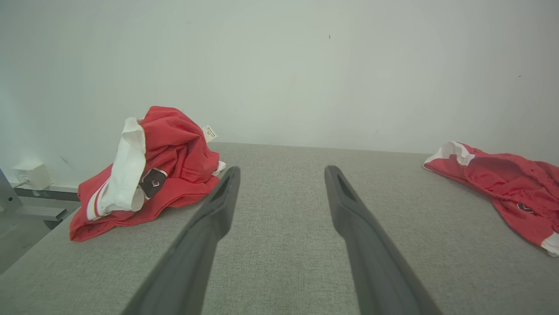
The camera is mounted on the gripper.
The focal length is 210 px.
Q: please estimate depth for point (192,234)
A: 0.070 metres
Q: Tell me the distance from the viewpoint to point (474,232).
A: 0.263 metres
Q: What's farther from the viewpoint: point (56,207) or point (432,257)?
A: point (56,207)
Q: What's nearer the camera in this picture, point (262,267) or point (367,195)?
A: point (262,267)
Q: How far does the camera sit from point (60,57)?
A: 0.566 metres
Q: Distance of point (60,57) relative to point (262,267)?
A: 0.819 metres
